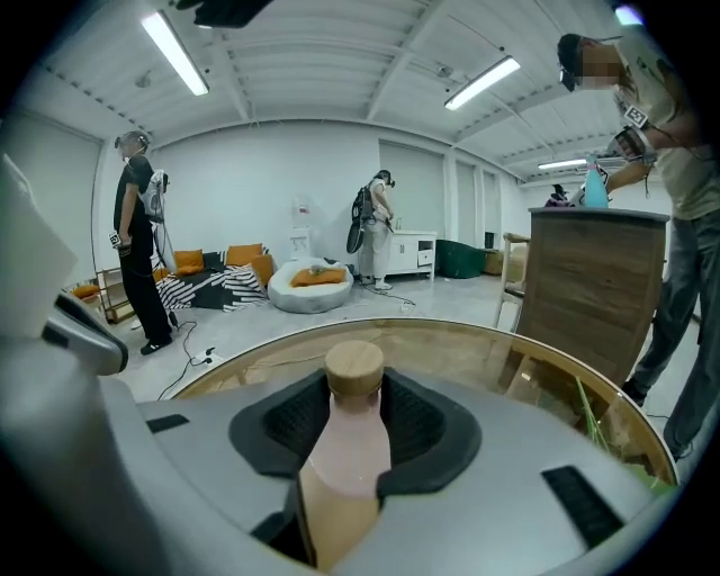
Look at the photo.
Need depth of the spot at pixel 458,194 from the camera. 3.09 m
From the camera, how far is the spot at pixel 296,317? 1.44 m
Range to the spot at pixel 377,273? 2.27 m
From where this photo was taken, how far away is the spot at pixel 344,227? 2.58 m
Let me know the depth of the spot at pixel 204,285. 1.65 m
